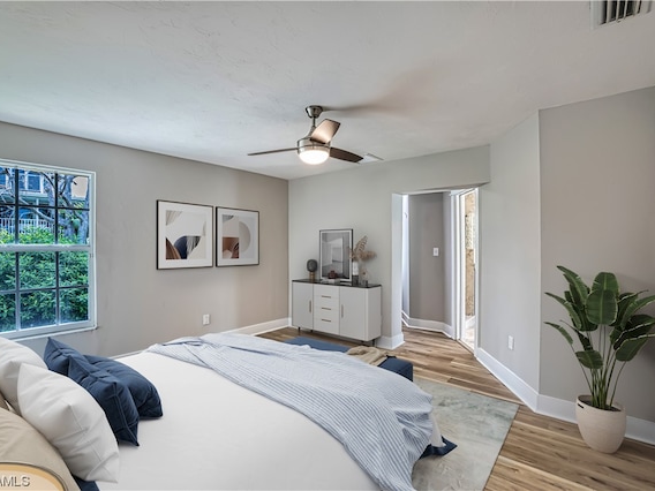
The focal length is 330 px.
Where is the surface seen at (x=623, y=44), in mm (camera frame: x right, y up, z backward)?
(1673, 1140, -1927)

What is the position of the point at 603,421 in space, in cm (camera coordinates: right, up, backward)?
(186, -118, -229)

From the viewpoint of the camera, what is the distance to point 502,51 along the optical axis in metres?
1.98

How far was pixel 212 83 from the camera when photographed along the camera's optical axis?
2330 mm

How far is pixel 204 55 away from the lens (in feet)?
6.54

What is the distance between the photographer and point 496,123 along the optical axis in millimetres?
3166

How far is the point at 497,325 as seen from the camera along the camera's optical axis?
3.64 metres

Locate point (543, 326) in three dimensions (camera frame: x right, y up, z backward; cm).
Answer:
(180, -68, -282)

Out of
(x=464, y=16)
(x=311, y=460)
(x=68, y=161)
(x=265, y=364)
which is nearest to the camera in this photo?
(x=311, y=460)

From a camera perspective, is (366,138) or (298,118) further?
(366,138)

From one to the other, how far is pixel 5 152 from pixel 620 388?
547cm

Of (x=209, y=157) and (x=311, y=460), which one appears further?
(x=209, y=157)

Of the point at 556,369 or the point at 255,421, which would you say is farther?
the point at 556,369

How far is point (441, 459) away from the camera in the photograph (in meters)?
2.22

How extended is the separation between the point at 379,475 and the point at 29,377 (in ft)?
4.84

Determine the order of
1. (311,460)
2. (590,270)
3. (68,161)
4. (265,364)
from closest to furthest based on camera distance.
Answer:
(311,460) → (265,364) → (590,270) → (68,161)

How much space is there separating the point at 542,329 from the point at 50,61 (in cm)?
402

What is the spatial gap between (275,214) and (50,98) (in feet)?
10.9

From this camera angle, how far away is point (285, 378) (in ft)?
6.16

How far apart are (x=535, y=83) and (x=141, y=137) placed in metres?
3.57

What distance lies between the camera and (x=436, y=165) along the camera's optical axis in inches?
166

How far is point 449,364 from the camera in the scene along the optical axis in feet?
13.0

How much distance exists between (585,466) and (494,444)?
1.71 ft
